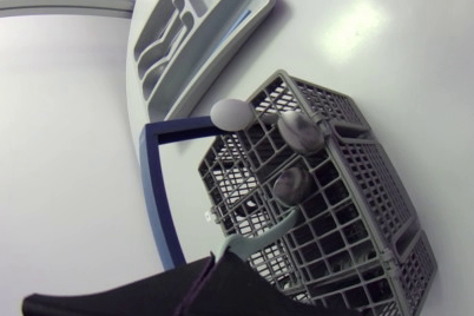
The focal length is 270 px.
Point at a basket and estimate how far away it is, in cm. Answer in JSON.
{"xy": [356, 211], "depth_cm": 16.0}
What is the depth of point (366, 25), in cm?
22.2
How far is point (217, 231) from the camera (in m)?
0.494
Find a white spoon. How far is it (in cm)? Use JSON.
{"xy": [231, 113], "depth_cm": 20.8}
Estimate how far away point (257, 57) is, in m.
0.354
